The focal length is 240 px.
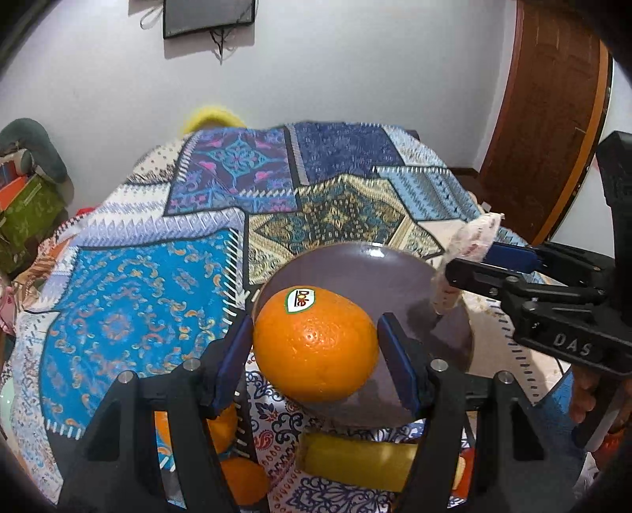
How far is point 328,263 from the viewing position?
0.825 ft

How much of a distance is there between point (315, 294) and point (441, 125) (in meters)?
1.790

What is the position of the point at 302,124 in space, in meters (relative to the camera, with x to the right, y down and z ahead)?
(-0.033, -0.288, 0.485)

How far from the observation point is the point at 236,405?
14.3 cm

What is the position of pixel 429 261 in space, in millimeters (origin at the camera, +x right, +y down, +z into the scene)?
(131, 8, 263)

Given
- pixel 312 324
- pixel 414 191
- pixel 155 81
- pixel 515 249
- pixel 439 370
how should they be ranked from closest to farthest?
pixel 439 370 → pixel 312 324 → pixel 515 249 → pixel 414 191 → pixel 155 81

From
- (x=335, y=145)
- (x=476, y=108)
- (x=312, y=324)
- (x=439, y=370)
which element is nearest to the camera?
(x=439, y=370)

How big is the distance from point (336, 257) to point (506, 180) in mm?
2043

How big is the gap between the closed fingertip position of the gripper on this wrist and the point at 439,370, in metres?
0.075

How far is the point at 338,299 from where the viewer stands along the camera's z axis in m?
0.117

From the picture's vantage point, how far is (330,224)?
30.5cm

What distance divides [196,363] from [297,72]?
1.245 meters

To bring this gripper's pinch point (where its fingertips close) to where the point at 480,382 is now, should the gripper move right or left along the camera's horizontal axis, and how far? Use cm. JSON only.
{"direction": "right", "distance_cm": 5.8}

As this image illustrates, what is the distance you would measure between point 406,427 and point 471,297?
159mm

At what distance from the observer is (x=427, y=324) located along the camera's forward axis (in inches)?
7.89

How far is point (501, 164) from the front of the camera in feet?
4.845

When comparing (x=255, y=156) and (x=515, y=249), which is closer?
(x=515, y=249)

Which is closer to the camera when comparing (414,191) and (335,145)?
(414,191)

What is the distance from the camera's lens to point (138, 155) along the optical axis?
35.26 inches

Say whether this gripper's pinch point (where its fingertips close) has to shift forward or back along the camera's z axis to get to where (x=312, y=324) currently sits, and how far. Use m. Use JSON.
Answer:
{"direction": "back", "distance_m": 0.030}

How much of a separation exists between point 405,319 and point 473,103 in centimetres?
196.8

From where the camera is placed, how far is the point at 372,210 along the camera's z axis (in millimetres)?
331

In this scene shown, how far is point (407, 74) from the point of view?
105.0cm

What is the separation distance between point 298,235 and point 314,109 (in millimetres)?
1070

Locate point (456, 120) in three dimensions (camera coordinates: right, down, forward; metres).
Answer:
(1.020, -0.991, 1.371)

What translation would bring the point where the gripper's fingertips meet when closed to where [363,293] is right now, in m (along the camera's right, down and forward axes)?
(0.044, 0.002, 0.098)

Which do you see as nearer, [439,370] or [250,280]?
[439,370]
